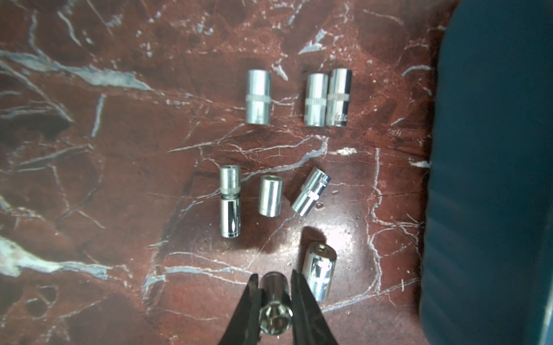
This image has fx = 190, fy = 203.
forward reach from the gripper tips to the chrome socket located at (319,264): 0.012 meters
the chrome socket located at (319,264) sideways distance from gripper: right by 0.024 meters
